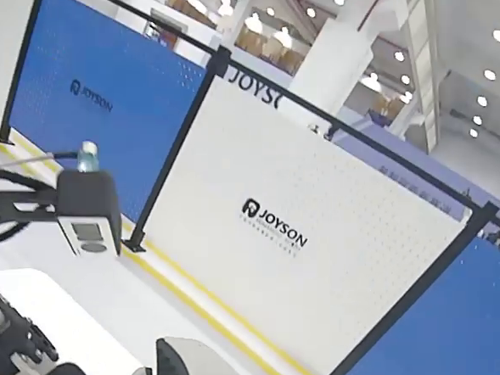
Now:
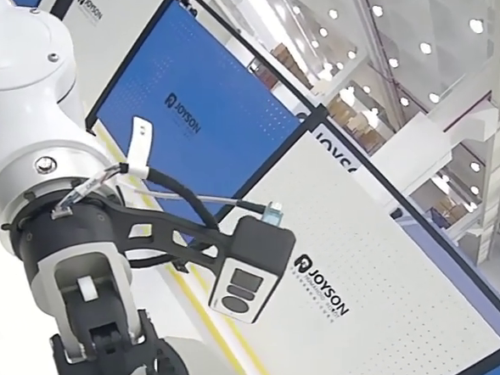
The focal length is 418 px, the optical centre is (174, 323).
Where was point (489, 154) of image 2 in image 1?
[409, 40]
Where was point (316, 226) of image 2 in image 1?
[252, 168]
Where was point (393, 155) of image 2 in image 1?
[315, 70]
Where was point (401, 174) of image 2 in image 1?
[328, 86]
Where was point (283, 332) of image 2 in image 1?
[254, 280]
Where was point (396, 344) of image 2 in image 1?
[363, 259]
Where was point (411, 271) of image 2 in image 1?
[355, 183]
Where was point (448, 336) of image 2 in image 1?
[408, 235]
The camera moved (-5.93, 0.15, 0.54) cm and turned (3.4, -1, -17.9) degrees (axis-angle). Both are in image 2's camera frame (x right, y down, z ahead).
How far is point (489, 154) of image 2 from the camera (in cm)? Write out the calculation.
Same point in image 1: (409, 40)
Lens distortion: too large to triangulate
Depth ≈ 378.4 cm
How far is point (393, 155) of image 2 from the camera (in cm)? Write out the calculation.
Same point in image 1: (315, 70)
Lens distortion: small
With the camera's turn undone = (315, 70) rotated by (-3.4, 1, 17.9) degrees = (385, 155)
Parallax in x = 385 - 393 = -8 px, too small to triangulate
Depth ≈ 352.5 cm
